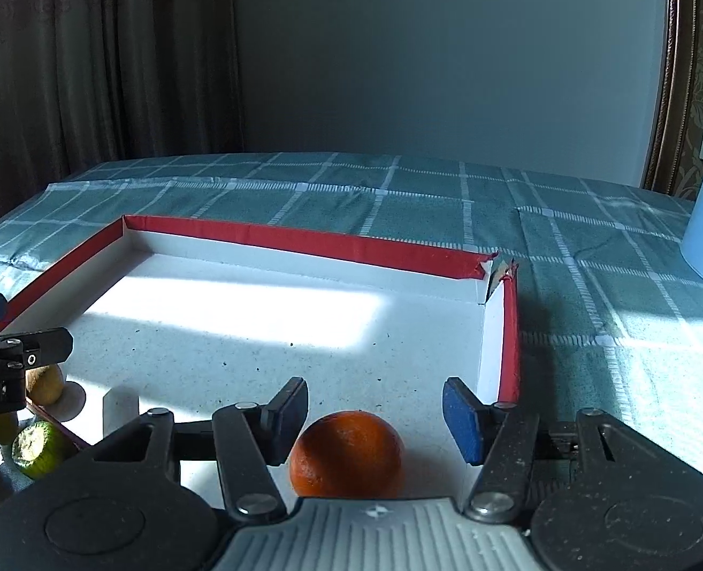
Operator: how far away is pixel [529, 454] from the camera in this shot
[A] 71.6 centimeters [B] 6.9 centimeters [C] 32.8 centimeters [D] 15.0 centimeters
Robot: B
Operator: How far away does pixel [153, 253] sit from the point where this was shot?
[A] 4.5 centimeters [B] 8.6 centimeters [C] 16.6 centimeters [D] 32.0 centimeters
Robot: D
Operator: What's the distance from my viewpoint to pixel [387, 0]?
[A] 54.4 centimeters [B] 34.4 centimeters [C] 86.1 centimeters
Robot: C
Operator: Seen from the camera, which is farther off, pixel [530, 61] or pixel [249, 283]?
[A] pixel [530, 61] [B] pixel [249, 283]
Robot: A
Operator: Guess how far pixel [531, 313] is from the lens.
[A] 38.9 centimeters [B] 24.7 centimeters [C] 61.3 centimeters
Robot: B
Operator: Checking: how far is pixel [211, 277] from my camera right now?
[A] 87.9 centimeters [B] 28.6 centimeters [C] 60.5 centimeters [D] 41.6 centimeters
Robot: B
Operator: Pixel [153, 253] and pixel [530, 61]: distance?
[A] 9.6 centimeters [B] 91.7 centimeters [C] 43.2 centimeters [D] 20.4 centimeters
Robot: B
